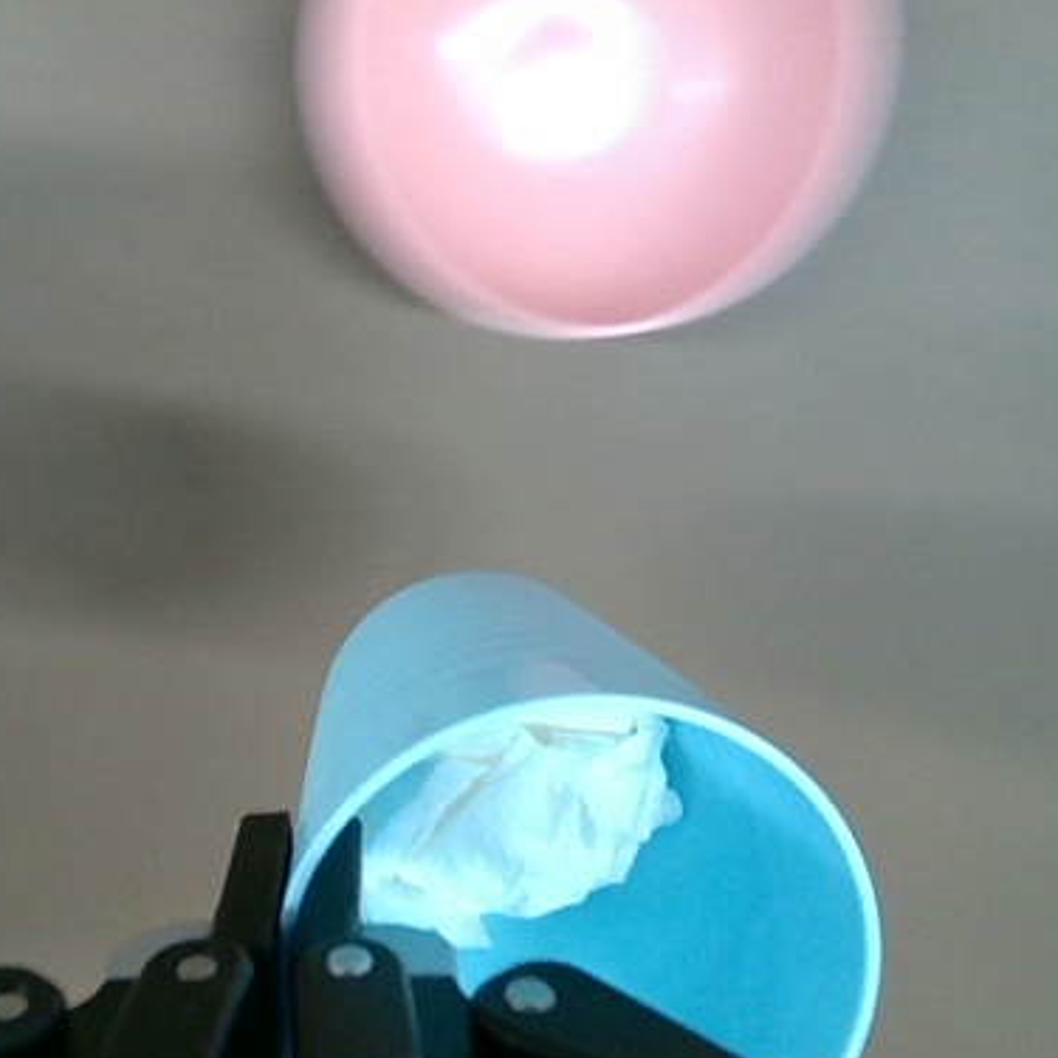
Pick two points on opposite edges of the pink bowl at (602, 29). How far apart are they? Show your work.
True size: about 17.3 cm
Opposite edges: (300, 63), (895, 63)
Size in pixels = 895 - 300 = 595 px
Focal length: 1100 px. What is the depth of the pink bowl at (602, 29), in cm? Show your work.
Depth = focal length * true size / size in pixels = 1100 * 17.3 / 595 = 32.0 cm
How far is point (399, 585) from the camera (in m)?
0.36
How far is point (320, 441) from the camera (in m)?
0.34
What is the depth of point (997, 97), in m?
0.32
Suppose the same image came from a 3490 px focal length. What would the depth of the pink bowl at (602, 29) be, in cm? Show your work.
Depth = focal length * true size / size in pixels = 3490 * 17.3 / 595 = 101.5 cm
